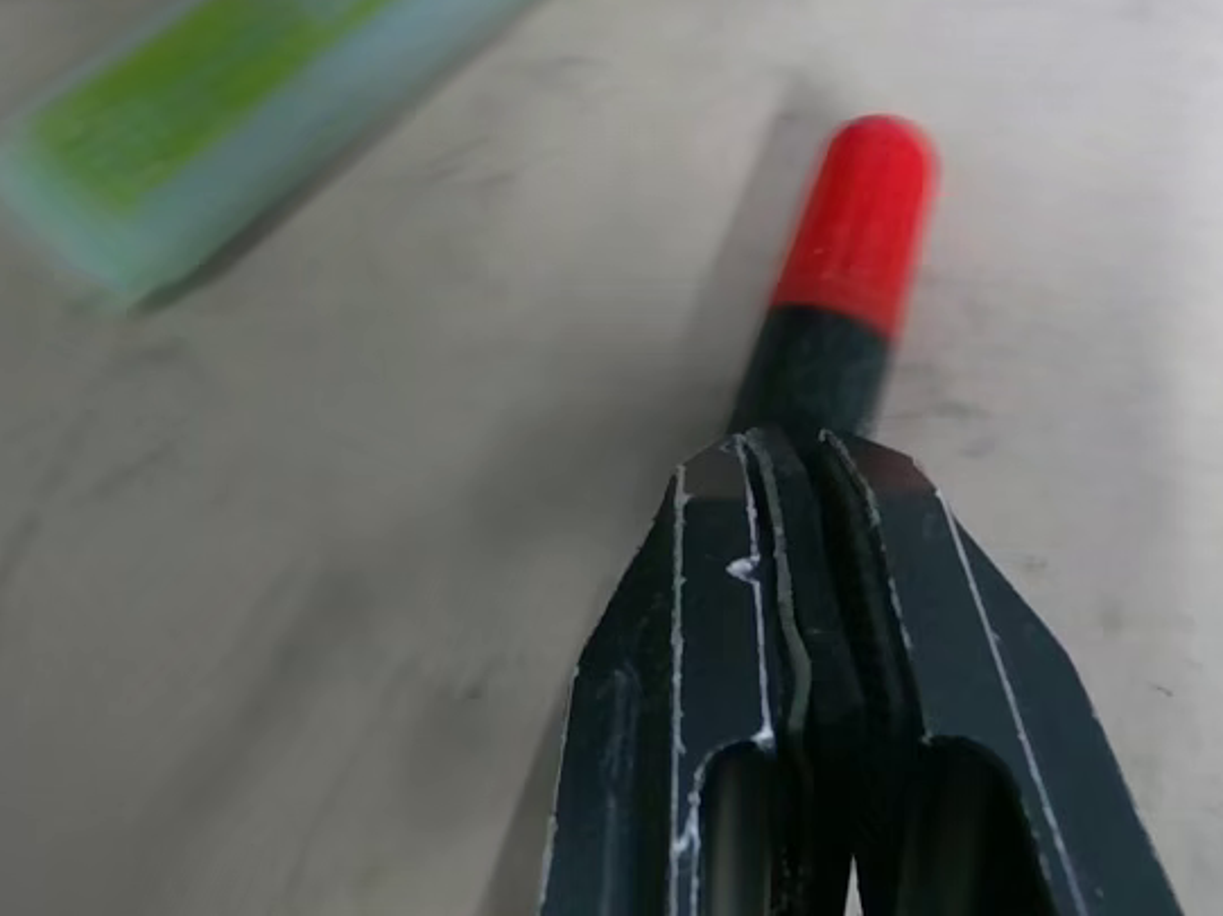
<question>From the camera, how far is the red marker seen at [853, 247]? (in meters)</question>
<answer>It's roughly 0.105 meters from the lens.</answer>
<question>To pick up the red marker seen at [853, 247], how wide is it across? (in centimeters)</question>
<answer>Roughly 1.6 centimeters.</answer>
